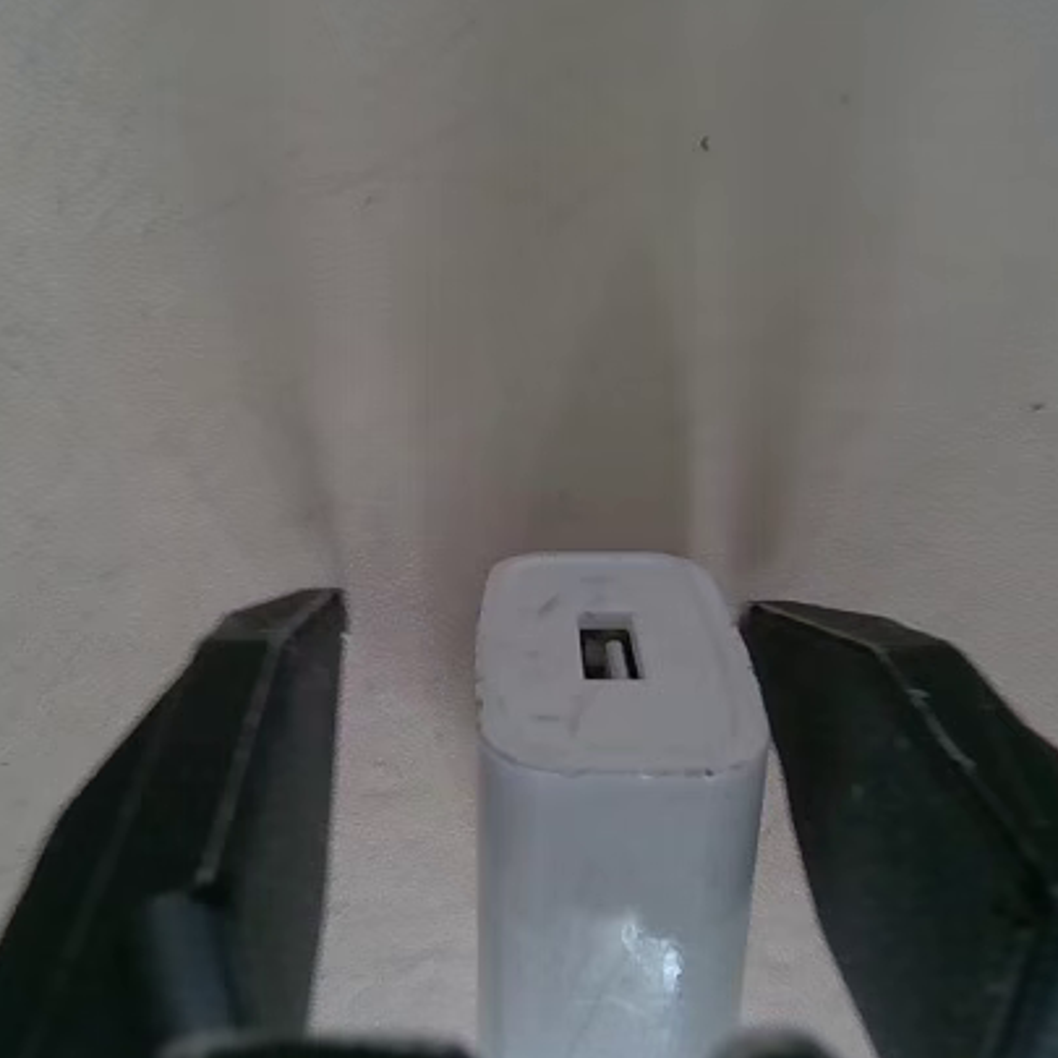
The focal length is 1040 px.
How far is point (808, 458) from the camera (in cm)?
10.6
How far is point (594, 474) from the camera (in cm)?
10.7
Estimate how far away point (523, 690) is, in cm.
8.6
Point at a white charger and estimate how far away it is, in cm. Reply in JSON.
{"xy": [620, 766], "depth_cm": 8.0}
